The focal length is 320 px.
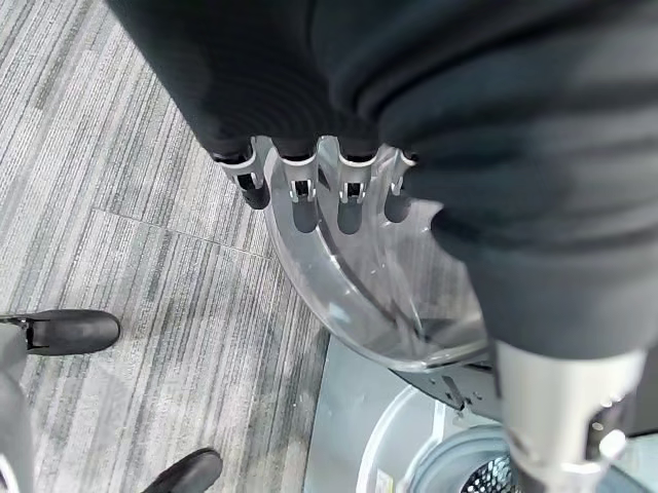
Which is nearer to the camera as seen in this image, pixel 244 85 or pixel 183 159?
pixel 244 85

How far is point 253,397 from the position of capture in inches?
22.59

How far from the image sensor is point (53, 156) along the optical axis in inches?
18.54

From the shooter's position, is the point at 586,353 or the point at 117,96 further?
the point at 117,96

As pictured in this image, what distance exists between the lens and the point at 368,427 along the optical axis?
0.46 metres

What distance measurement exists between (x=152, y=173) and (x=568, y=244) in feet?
1.99

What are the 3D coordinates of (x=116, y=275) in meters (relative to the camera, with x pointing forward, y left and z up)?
(0.495, 0.339, -0.017)

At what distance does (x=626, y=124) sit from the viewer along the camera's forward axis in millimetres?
43

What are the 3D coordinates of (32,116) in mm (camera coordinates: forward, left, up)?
(462, 444, 216)

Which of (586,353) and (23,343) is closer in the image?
(586,353)

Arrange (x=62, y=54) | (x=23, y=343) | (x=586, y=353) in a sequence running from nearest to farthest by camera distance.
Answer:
(x=586, y=353) → (x=23, y=343) → (x=62, y=54)

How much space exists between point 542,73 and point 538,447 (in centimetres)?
8.4

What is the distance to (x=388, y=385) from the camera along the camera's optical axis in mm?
450

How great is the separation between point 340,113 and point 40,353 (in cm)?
55.9

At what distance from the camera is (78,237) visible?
0.48m

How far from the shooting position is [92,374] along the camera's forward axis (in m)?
0.47

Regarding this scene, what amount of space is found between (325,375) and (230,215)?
13.44 inches

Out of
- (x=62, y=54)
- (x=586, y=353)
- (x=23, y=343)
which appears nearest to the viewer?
(x=586, y=353)

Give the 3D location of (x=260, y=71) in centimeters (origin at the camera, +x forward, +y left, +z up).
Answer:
(6.7, 1.6, 4.0)

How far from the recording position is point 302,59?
0.06 m

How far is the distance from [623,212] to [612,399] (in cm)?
4.5

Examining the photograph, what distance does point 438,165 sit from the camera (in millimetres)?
61

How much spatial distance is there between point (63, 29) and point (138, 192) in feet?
0.90
